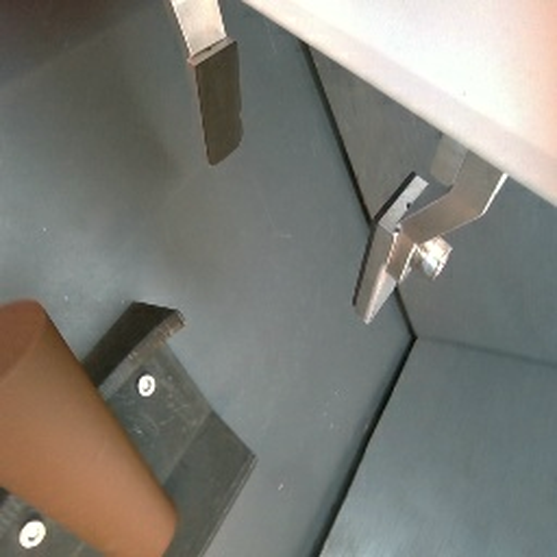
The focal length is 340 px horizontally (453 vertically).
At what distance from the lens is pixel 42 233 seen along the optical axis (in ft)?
0.600

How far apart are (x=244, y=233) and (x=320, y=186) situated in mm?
88

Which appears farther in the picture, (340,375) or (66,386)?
(340,375)

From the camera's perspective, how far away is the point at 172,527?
19.8 centimetres

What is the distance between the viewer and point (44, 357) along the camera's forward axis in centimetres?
9.4

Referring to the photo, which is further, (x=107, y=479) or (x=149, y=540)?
(x=149, y=540)

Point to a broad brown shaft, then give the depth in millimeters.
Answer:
(77, 447), 112 millimeters

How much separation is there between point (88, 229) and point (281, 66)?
7.10 inches

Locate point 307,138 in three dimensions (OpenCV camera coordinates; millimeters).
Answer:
(31, -92, 297)

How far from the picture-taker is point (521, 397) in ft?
1.176

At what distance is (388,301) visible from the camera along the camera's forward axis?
1.196 feet

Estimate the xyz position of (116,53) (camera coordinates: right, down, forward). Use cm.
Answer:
(-9.5, -10.3, 20.5)

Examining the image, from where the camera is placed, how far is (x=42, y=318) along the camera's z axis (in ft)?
0.313

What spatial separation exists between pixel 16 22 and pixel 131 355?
0.148 meters

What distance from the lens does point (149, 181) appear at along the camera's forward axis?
0.217 metres

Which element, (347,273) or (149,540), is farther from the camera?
(347,273)

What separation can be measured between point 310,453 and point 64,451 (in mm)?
227

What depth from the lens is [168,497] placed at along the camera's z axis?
0.673ft
